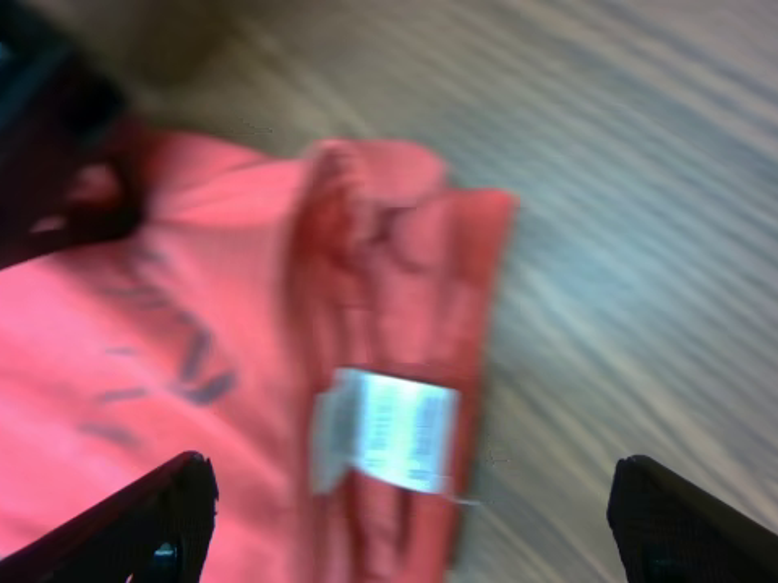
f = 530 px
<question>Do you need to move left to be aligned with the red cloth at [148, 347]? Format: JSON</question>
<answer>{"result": true}</answer>
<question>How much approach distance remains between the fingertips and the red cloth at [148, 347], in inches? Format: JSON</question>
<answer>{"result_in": 3.5}</answer>
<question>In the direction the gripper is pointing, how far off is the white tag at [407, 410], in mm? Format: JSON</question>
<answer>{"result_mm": 87}</answer>
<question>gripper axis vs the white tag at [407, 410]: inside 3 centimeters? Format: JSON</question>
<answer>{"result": false}</answer>
